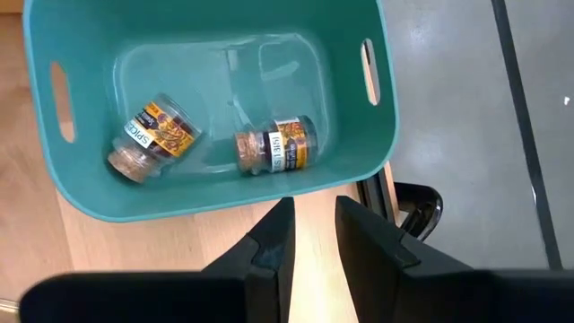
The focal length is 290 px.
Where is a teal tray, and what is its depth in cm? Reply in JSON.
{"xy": [350, 135], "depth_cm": 23.8}
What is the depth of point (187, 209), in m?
0.163
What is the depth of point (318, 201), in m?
0.269
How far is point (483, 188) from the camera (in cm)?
129.4
